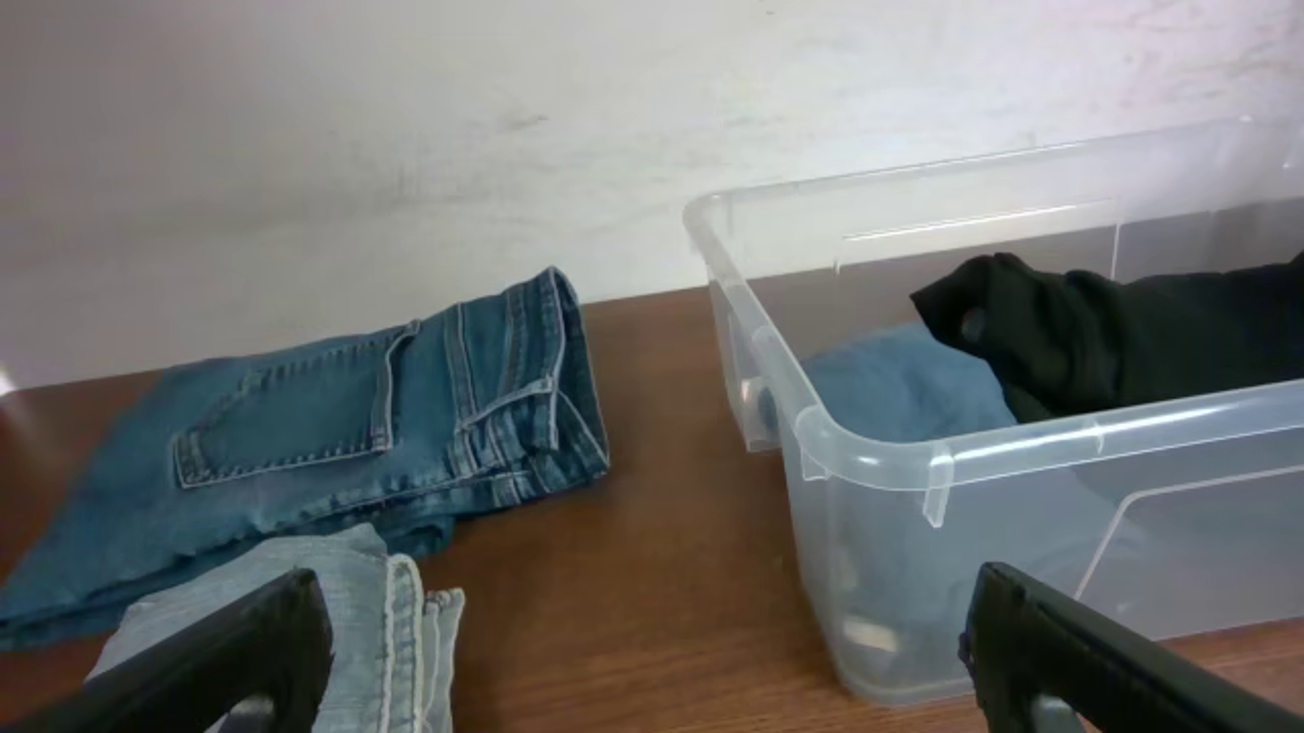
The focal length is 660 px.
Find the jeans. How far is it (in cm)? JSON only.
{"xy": [410, 426], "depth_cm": 38.9}
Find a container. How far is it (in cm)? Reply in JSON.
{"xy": [1137, 499], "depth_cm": 19.6}
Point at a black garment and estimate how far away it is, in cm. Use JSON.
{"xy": [1093, 345], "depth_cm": 34.0}
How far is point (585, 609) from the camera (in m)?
0.313
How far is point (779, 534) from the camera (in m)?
0.342
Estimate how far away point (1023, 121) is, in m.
0.610
